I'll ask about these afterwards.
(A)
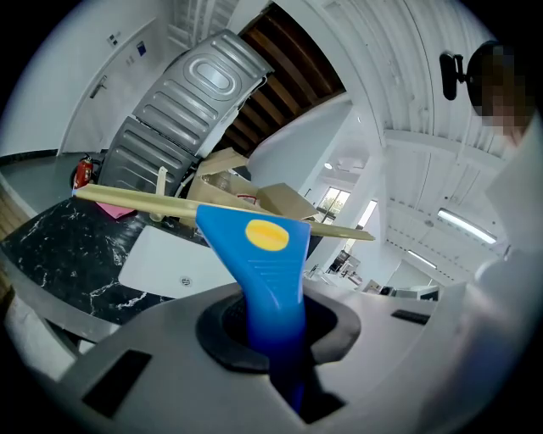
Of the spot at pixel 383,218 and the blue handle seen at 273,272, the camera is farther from the spot at pixel 383,218.
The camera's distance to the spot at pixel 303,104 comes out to 134.2 centimeters.
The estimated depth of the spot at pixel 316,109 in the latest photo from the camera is 150.5 centimeters.
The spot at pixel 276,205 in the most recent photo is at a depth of 94.0 centimeters.
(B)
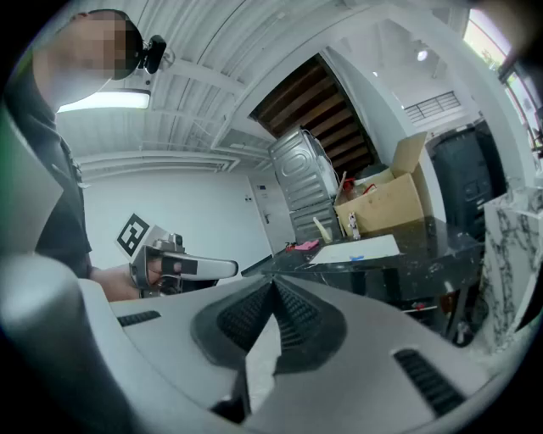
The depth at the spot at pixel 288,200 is 139.6 centimeters.
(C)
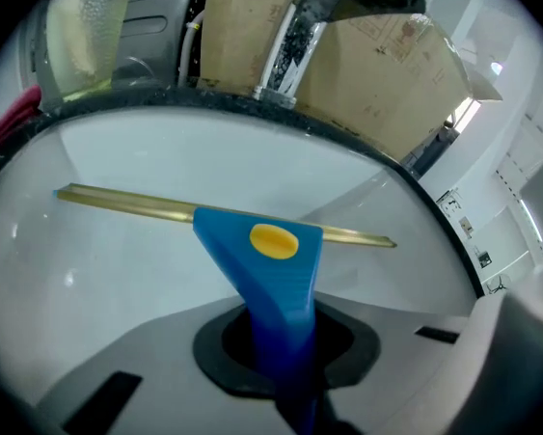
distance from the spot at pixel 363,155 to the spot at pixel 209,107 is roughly 17.3 centimeters
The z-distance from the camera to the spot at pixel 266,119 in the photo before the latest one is 176.4 centimeters.
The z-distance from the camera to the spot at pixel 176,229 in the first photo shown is 45.9 centimeters.
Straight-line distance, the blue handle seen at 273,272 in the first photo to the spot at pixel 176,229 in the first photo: 55.3 centimeters.
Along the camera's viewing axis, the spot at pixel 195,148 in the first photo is 63.1 centimeters out.
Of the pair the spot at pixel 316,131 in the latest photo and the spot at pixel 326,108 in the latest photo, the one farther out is the spot at pixel 326,108 in the latest photo.
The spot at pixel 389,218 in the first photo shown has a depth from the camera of 307.8 centimeters.
